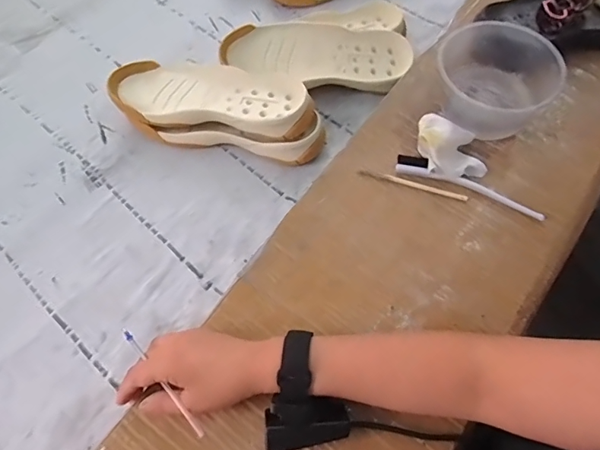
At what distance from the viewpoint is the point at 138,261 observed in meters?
0.511

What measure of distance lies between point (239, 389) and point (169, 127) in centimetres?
33.6

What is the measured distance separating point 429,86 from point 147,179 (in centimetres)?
36.7

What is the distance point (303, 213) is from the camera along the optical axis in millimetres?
483

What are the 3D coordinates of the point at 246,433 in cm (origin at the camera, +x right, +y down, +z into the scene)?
(-4.6, 18.5, 40.0)

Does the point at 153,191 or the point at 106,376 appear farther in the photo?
the point at 153,191

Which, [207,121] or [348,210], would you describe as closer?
[348,210]

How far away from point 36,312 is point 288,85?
37.8cm

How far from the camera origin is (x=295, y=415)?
1.193 ft

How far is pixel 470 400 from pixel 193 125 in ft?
1.418

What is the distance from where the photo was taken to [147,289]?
49.6 cm

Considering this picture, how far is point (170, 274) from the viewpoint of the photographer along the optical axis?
502mm

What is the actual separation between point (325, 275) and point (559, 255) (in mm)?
257

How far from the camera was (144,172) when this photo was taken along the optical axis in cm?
56.5

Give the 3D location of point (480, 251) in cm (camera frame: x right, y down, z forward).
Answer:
(18.8, 2.8, 45.0)

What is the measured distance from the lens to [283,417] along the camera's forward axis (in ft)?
1.187

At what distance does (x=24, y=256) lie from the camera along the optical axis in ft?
1.732

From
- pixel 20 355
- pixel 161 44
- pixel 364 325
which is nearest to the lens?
pixel 364 325

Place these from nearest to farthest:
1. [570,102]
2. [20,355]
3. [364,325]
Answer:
[364,325] → [20,355] → [570,102]

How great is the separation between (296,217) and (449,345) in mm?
209

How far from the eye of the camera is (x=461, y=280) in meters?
0.445

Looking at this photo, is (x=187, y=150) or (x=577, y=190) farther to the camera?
(x=187, y=150)

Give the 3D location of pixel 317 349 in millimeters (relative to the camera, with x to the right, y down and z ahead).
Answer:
(15, 105, 378)
